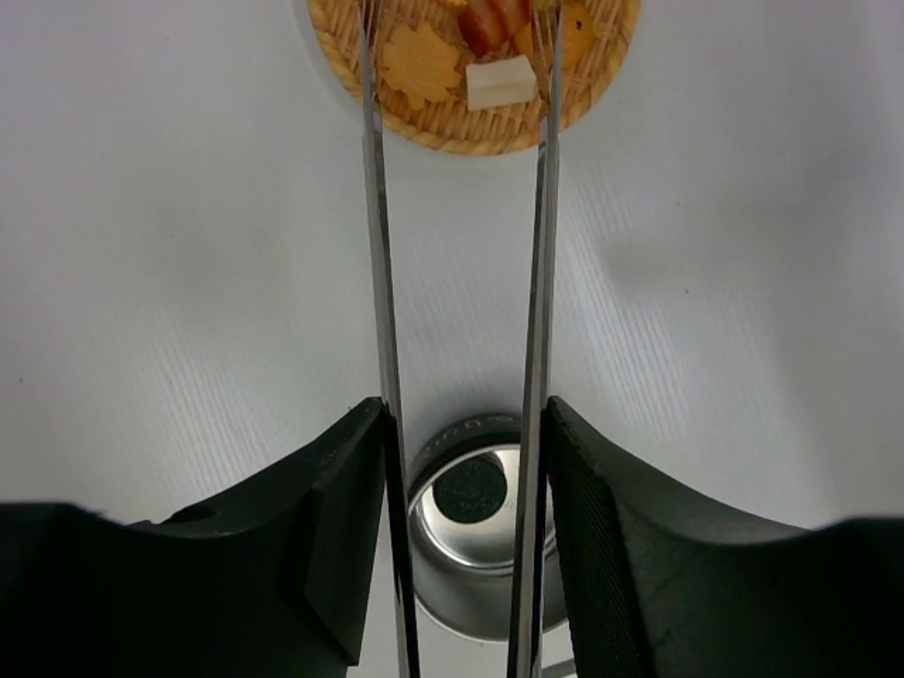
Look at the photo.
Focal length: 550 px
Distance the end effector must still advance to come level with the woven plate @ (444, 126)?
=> Still 20.4 centimetres.
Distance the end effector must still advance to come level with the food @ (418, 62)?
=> Still 21.6 centimetres.
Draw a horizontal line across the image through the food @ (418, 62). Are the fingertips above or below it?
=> The fingertips appear below the food @ (418, 62) in the image.
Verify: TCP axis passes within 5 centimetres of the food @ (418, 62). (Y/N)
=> Y
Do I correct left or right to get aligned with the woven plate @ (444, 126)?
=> I'm going with left.
